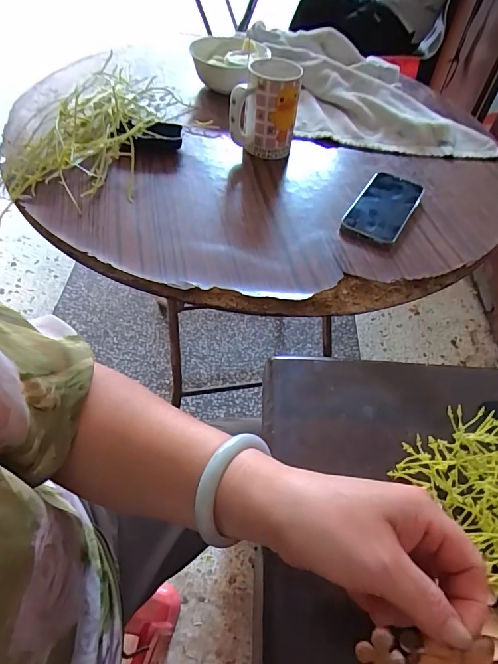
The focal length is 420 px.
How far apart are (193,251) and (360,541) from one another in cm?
42.2

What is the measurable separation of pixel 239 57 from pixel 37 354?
779 mm

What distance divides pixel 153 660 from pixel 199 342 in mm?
866

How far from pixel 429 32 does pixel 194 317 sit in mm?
1687

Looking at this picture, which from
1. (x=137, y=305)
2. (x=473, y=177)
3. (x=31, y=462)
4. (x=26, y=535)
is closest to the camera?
(x=26, y=535)

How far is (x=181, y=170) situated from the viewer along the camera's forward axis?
67.8 cm

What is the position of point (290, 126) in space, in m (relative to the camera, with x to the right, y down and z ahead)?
(0.068, -0.336, 0.703)

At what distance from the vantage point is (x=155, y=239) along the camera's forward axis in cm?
56.0

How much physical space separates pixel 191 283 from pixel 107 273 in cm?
11.0

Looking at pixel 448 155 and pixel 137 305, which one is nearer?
pixel 448 155

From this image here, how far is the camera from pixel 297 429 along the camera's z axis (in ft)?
1.145

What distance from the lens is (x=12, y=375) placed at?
0.829 feet

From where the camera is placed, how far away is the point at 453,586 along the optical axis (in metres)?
0.219

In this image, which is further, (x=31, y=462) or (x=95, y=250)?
(x=95, y=250)

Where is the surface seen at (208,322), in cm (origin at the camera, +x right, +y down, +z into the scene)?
(-14.1, -3.2, 147.7)

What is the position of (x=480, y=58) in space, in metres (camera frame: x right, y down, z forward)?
(0.995, -1.171, 1.846)

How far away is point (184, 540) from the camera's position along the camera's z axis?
55.5cm

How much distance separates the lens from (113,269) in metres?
0.520

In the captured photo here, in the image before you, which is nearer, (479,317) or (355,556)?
(355,556)

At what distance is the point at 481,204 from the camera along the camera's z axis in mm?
664

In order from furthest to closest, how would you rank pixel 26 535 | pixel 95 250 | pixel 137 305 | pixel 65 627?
pixel 137 305 > pixel 95 250 > pixel 65 627 > pixel 26 535

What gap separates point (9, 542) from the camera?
0.229m

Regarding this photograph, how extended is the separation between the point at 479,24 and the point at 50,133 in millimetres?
2088
